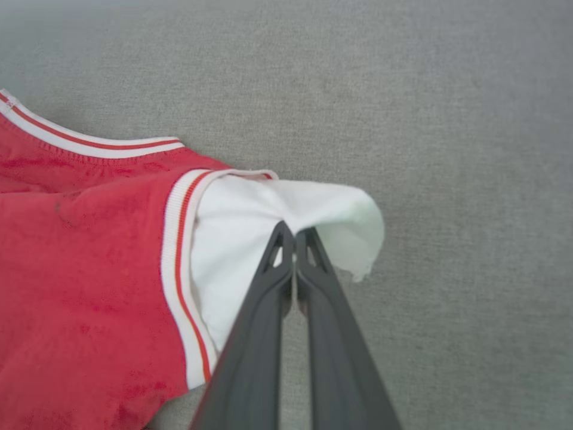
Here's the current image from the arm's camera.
Question: which one closer to camera, the point at x=470, y=351 or the point at x=292, y=122?
Answer: the point at x=470, y=351

Question: Depth ordering question: the point at x=115, y=79 in front of the point at x=210, y=337 relative to the camera?
Answer: no

Question: From this vantage point, how far off is the point at x=430, y=394?
Answer: 15.4cm

Question: Please report the distance between the lens and the point at x=21, y=312.
Answer: 17.4cm

Question: Please tell me the depth of the point at x=17, y=77 as seen from the camera.
Answer: 28.7cm

Question: Could you tell me how far apart the point at x=292, y=122 and the point at x=470, y=351 really are?
Answer: 17.8cm

